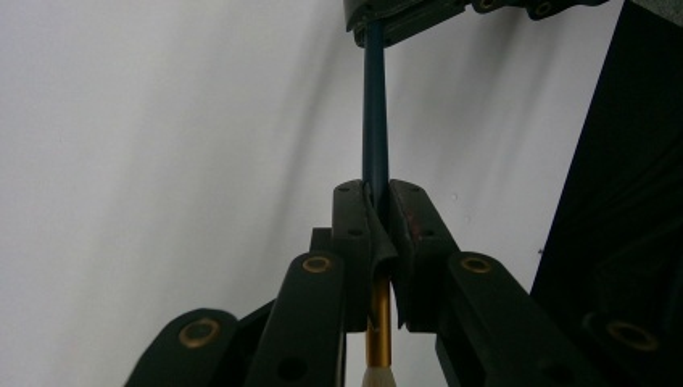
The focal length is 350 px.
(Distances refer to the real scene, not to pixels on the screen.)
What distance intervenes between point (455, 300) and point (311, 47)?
0.162 meters

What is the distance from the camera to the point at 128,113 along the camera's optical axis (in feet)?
0.616

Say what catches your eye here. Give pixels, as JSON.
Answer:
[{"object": "shiny gold metal band", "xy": [379, 321]}, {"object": "dark blue stick", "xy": [374, 104]}]

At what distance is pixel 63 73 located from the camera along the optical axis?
18.6 cm

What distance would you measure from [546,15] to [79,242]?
25.5cm

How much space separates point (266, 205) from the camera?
0.191 meters

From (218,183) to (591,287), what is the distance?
0.246 m

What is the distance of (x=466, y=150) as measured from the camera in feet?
0.633

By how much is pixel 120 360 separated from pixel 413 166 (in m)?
0.193

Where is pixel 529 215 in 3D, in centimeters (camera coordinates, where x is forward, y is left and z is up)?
(19.4, -10.5, -1.2)

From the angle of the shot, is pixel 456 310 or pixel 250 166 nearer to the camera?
pixel 456 310

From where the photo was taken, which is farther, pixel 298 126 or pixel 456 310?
pixel 298 126

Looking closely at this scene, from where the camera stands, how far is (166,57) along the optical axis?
7.38 inches

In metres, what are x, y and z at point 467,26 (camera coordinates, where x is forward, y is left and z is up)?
(0.192, -0.070, 0.092)

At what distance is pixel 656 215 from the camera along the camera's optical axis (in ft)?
0.747

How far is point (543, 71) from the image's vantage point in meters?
0.193

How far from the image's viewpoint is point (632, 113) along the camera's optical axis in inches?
8.90

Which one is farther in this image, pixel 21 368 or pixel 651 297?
pixel 651 297
